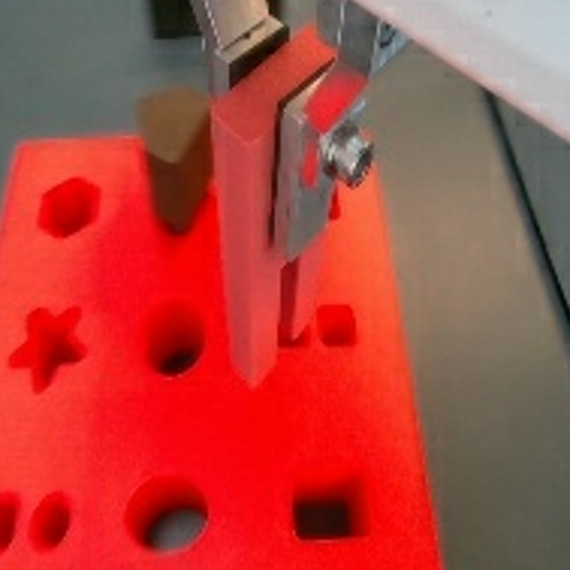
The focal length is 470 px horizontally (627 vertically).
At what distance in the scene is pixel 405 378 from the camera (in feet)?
0.809

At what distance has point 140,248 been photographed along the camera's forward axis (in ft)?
0.878

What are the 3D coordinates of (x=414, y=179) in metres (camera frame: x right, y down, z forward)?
(0.098, -0.060, 0.371)

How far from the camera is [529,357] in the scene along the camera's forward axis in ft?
1.031

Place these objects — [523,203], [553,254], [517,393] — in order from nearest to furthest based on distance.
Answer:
[517,393] → [553,254] → [523,203]

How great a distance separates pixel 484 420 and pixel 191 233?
19.5 centimetres

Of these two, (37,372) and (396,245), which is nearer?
(37,372)

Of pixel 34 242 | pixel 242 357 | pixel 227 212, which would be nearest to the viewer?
pixel 227 212

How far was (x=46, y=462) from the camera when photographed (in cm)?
21.4

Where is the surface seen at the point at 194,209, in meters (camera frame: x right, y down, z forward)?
(-0.052, -0.032, 0.267)

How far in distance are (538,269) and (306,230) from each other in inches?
10.35

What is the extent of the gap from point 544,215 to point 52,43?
418mm

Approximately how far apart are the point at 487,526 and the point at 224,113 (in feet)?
0.776

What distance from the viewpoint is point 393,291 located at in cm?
26.8

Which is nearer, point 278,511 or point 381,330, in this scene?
point 278,511

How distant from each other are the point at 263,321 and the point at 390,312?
115 mm

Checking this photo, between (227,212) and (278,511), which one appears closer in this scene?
(227,212)

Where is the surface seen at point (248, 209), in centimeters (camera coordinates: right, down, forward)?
(-1.0, -1.5, 12.8)

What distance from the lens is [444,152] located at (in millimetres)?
384

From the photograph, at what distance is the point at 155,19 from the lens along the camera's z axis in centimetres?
41.1

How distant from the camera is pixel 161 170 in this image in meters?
0.237

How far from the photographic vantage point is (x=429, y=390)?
300 millimetres

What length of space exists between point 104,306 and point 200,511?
0.325ft
